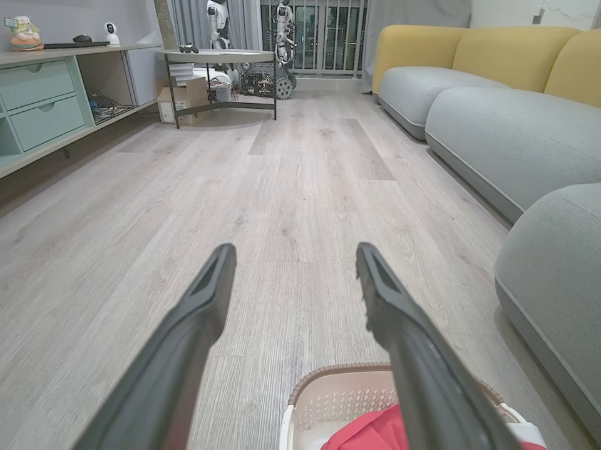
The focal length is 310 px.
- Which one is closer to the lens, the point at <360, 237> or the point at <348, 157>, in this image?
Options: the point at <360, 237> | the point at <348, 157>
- the point at <360, 237>
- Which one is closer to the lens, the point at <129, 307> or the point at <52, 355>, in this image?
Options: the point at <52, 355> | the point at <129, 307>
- the point at <52, 355>
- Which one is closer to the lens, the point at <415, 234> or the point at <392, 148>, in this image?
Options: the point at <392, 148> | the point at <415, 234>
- the point at <415, 234>
